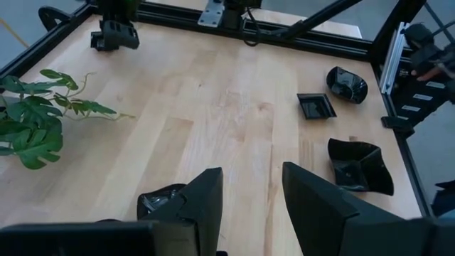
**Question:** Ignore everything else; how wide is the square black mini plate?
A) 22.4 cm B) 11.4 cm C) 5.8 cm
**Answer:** C) 5.8 cm

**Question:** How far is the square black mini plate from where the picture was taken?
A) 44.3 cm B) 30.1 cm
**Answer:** A) 44.3 cm

